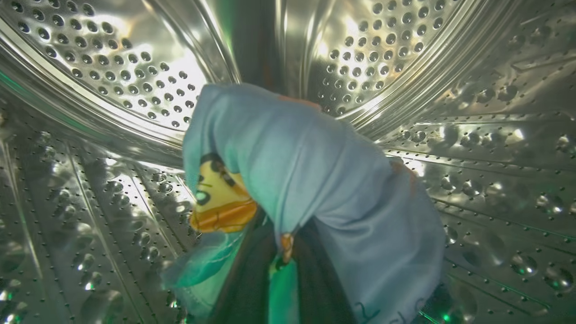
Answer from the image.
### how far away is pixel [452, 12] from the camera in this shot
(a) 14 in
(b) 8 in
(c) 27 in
b

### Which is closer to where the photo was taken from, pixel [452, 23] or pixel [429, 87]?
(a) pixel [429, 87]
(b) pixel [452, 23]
b

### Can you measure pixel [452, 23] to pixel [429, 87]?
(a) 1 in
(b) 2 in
b

